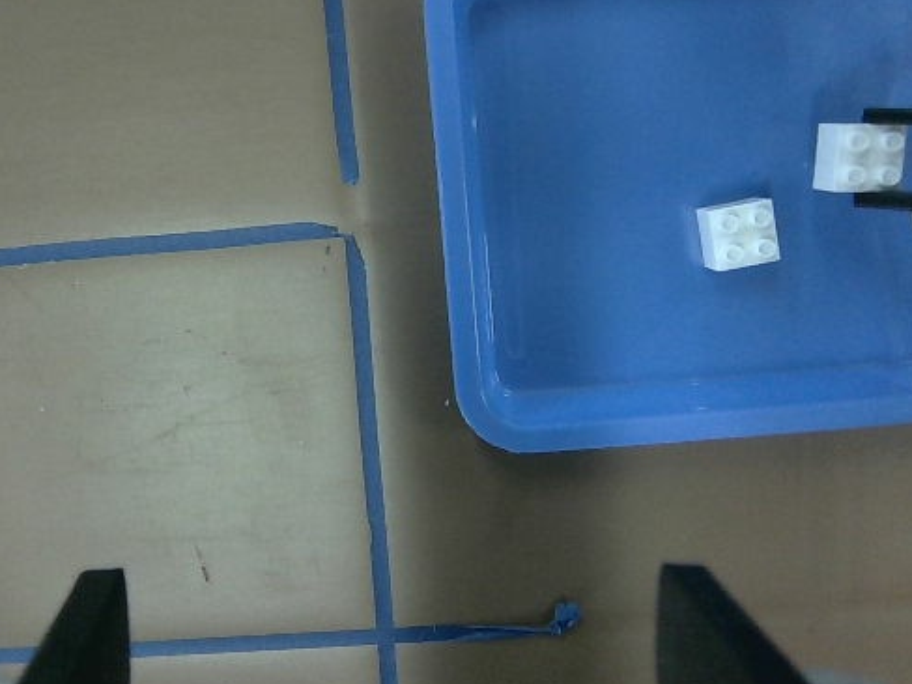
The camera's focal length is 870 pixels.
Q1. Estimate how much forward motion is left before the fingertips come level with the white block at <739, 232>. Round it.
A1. 29 centimeters.

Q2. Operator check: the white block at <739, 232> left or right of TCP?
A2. Right.

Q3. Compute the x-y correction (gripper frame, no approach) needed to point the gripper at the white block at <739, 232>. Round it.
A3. 20 centimeters to the right, 4 centimeters up.

